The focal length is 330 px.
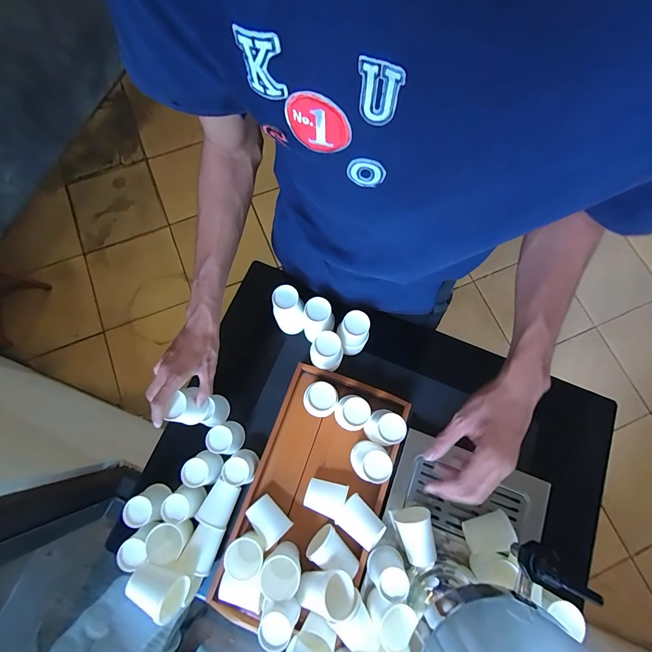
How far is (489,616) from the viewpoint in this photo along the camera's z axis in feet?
1.305

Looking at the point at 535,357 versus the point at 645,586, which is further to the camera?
the point at 645,586

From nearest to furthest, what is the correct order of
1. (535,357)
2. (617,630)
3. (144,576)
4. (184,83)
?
1. (184,83)
2. (535,357)
3. (144,576)
4. (617,630)

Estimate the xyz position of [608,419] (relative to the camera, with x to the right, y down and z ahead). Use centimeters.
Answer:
(54.8, 18.2, 64.1)

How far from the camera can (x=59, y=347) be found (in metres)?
1.342

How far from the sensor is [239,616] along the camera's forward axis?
51.7 cm

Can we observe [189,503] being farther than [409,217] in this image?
Yes

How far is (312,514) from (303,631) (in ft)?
0.504

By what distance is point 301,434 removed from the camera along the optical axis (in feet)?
2.029

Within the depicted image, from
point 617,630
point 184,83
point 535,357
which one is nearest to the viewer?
point 184,83

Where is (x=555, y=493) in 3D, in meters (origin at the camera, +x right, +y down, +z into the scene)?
(0.404, 0.295, 0.582)

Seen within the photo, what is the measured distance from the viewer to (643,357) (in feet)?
4.668

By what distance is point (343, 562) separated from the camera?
0.523m

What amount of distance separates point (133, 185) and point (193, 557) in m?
1.644

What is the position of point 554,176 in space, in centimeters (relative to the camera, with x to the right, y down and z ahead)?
(16.5, -10.8, 24.0)

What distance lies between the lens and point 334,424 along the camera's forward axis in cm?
62.4

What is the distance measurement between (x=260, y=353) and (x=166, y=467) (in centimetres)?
33.2

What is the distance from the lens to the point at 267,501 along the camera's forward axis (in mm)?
557

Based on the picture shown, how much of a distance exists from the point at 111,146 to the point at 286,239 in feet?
5.502

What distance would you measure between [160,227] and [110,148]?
0.518 meters

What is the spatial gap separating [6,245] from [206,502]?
5.364ft

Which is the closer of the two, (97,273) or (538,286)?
(538,286)

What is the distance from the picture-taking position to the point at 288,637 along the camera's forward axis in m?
0.457
